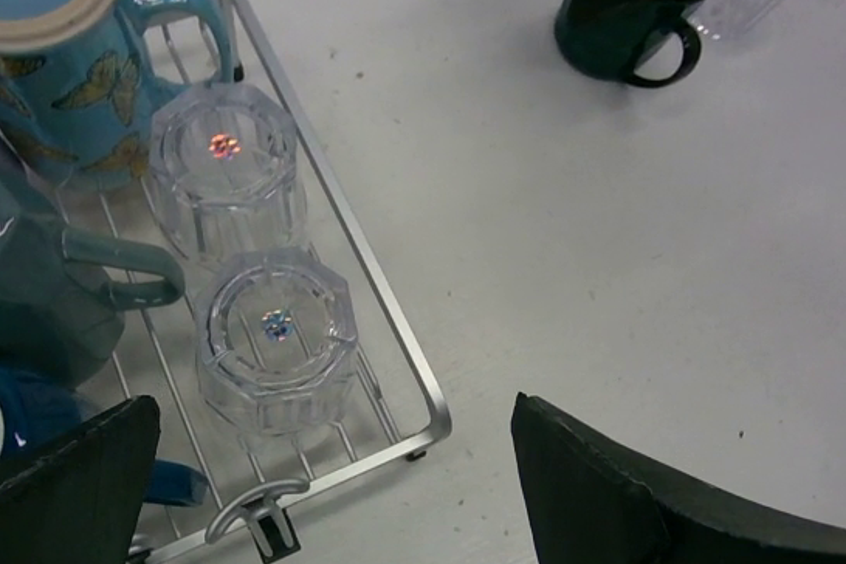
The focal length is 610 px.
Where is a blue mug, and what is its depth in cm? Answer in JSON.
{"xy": [45, 39], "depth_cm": 24.1}
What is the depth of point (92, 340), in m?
0.29
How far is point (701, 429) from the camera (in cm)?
39.3
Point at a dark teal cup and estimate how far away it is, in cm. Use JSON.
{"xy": [623, 8], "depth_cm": 41.1}
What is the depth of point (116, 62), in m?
0.27
